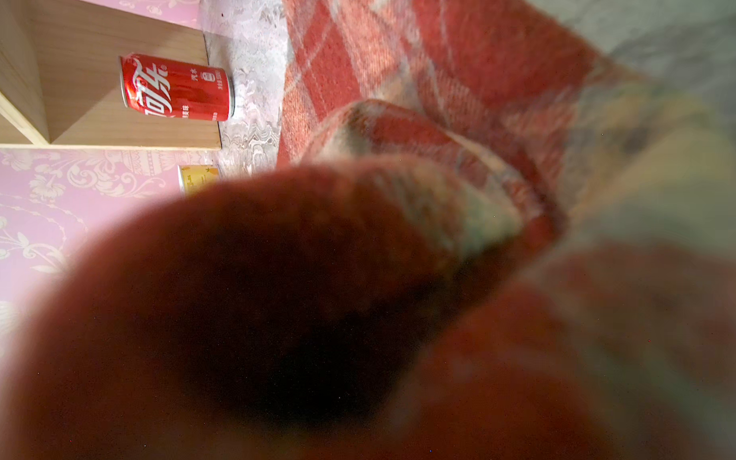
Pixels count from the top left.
Q1. Estimate depth: the spot at pixel (309, 103).
A: 14.3 in B: 27.1 in C: 7.6 in D: 51.0 in
A1. C: 7.6 in

Q2. Estimate depth: the spot at pixel (140, 153).
A: 53.5 in B: 115.6 in C: 24.8 in D: 249.6 in
A2. C: 24.8 in

Q3. Estimate depth: the spot at pixel (128, 7).
A: 4.4 in B: 19.3 in C: 40.3 in D: 9.2 in
A3. B: 19.3 in

Q4. Estimate depth: the spot at pixel (317, 22).
A: 4.0 in B: 6.6 in
A4. B: 6.6 in

Q5. Estimate depth: the spot at pixel (90, 43).
A: 14.8 in B: 24.8 in
A5. A: 14.8 in

Q6. Estimate depth: the spot at pixel (245, 38).
A: 25.7 in B: 12.0 in
A6. B: 12.0 in

Q7. Camera distance of the spot at pixel (255, 71)?
A: 11.5 in B: 6.1 in C: 3.2 in D: 1.7 in
A7. A: 11.5 in

